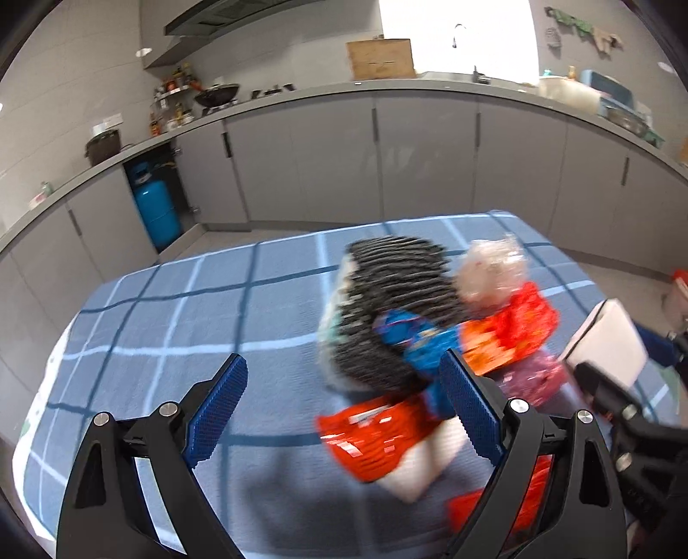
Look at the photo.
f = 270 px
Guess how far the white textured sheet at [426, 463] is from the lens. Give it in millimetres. 144 mm.
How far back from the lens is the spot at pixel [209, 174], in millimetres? 1386 mm.
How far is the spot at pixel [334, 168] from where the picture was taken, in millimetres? 1170 mm.
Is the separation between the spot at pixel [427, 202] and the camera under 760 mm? No.
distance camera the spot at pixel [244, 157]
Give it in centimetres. 125.9 cm.
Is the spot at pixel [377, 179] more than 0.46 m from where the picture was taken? Yes.
